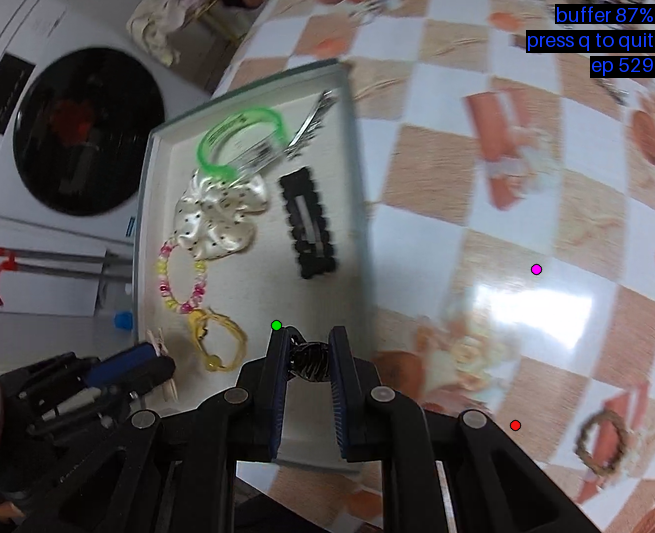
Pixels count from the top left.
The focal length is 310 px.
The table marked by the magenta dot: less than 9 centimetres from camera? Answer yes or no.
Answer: no
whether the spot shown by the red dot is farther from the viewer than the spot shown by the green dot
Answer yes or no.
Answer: no
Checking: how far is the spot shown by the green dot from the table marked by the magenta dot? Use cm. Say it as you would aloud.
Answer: nineteen centimetres
